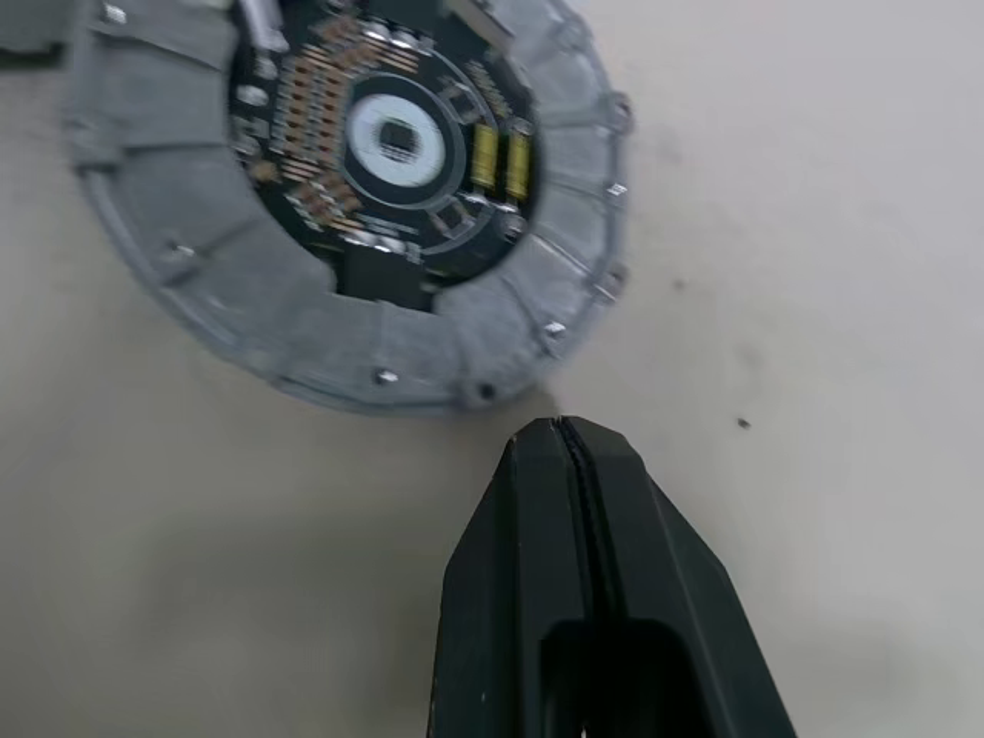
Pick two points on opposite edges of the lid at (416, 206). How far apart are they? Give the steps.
Physical size ≈ 8.3 cm
Edges: (91, 206), (624, 206)
Apparent size = 624 - 91 = 533 px
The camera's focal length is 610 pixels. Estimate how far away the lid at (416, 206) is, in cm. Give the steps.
Depth = focal length × physical size / apparent size = 610 × 8.3 / 533 = 9.5 cm
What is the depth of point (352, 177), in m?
0.092
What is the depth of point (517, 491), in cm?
7.0
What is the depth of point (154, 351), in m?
0.082
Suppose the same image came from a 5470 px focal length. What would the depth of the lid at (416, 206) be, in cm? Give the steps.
Depth = focal length × physical size / apparent size = 5470 × 8.3 / 533 = 85.2 cm
